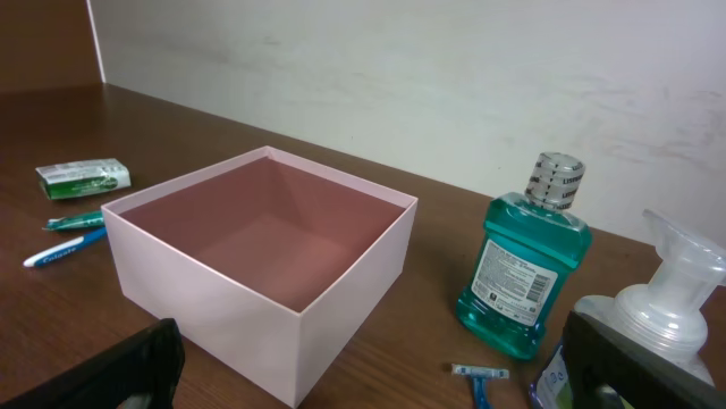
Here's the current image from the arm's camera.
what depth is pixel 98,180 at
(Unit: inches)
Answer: ~18.1 inches
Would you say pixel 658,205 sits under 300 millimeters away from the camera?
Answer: no
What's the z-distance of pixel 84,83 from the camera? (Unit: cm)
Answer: ~88.7 centimeters
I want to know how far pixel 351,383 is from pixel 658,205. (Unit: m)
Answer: ~0.503 meters
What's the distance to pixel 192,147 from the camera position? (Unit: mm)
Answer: ~637 millimeters
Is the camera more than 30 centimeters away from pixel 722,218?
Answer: yes
